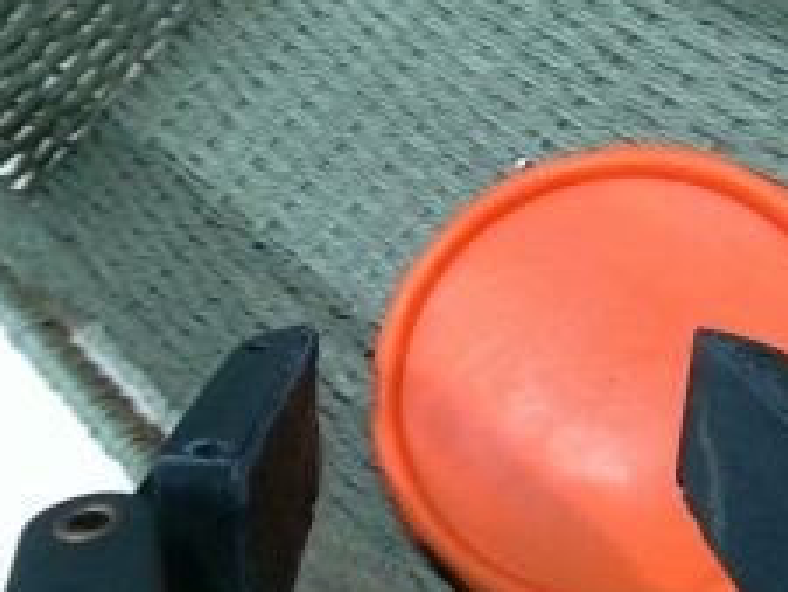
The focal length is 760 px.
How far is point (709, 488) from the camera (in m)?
0.096
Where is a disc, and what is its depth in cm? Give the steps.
Position in the image: (632, 376)
Endpoints: (463, 579), (780, 186)
Size in the image = √((780 - 463)² + (579 - 186)²) = 505 px
True size ≈ 14.7 cm
Distance from the camera = focal length · true size / size in the image = 760 · 14.7 / 505 = 22.1 cm
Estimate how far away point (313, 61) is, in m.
0.326
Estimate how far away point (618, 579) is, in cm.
20.8
